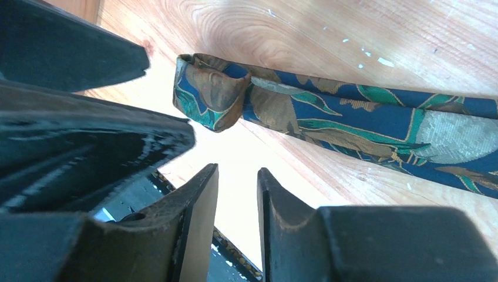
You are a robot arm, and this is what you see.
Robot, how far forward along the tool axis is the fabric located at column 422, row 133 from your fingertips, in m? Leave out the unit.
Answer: 0.006
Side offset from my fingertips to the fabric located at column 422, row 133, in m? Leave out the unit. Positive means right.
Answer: 0.099
